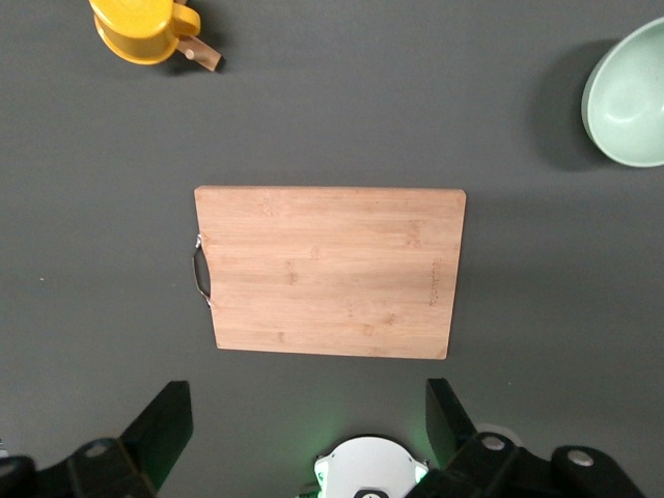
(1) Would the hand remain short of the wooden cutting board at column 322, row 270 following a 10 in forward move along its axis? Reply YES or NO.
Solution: YES
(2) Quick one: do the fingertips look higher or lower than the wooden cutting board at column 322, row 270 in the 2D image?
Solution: lower
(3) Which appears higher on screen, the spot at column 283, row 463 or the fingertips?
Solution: the fingertips
